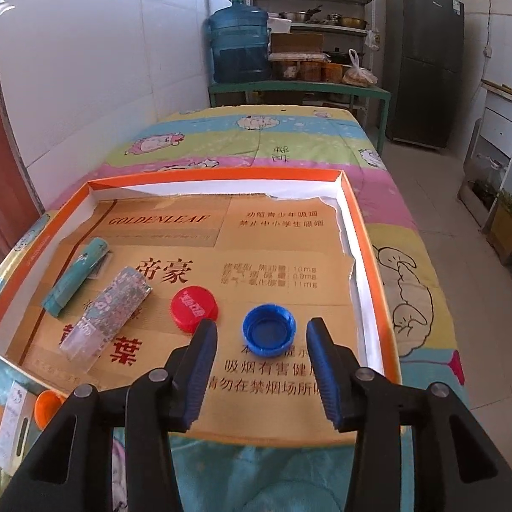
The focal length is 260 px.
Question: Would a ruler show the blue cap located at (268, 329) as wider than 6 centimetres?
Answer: no

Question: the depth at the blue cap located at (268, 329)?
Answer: It's about 0.151 metres away.

